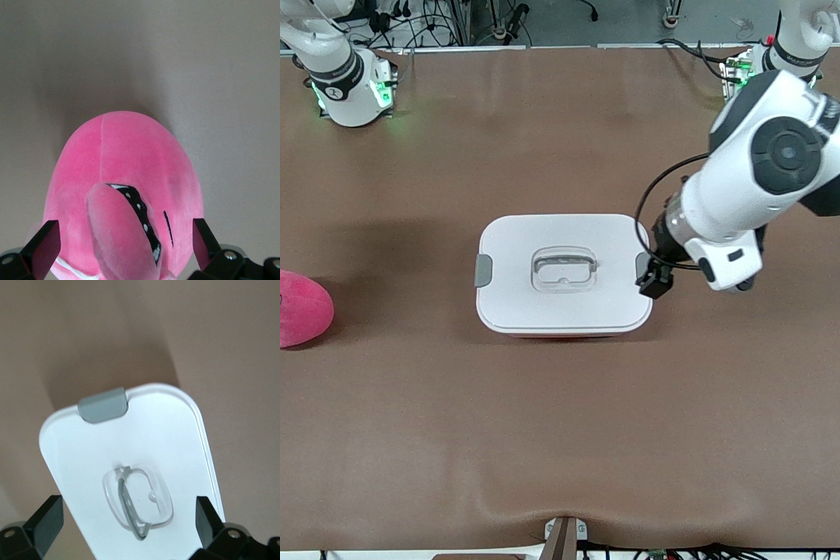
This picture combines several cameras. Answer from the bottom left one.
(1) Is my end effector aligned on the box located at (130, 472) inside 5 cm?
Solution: yes
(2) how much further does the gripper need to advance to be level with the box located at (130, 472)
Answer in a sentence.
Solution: Counting only the direction the gripper points, the box located at (130, 472) is ahead of the jaw tips by 0.166 m.
